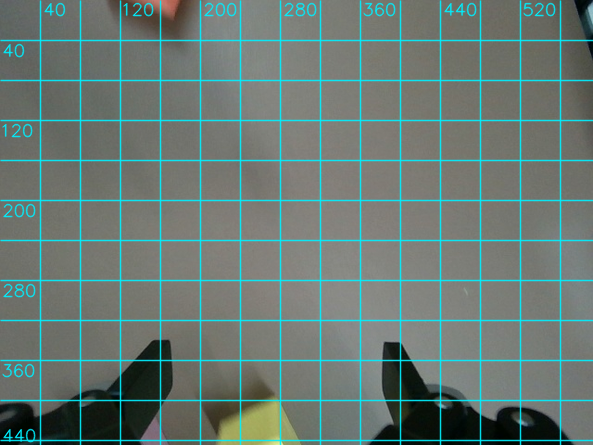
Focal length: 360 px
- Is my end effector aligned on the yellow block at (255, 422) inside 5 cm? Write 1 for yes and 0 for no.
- 0
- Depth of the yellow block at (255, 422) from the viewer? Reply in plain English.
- Along the camera's viewing axis, the yellow block at (255, 422) is 32.5 cm out.
